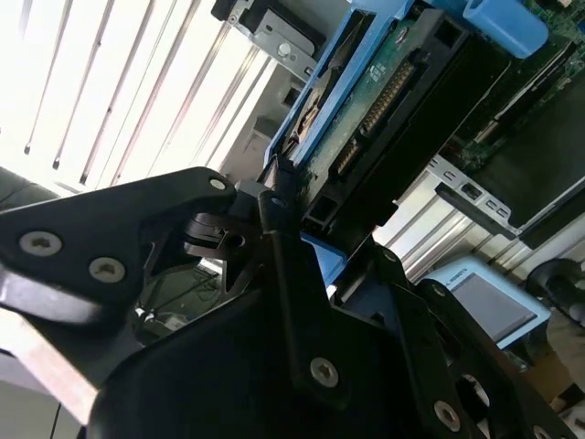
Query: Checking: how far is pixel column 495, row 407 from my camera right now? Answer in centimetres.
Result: 9.0 cm from the camera.
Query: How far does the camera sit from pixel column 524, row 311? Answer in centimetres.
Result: Roughly 59.9 cm.
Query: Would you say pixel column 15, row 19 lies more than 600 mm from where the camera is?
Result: No.
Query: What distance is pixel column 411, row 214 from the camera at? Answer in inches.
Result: I'd estimate 21.3 in.
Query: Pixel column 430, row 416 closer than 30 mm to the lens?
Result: No.
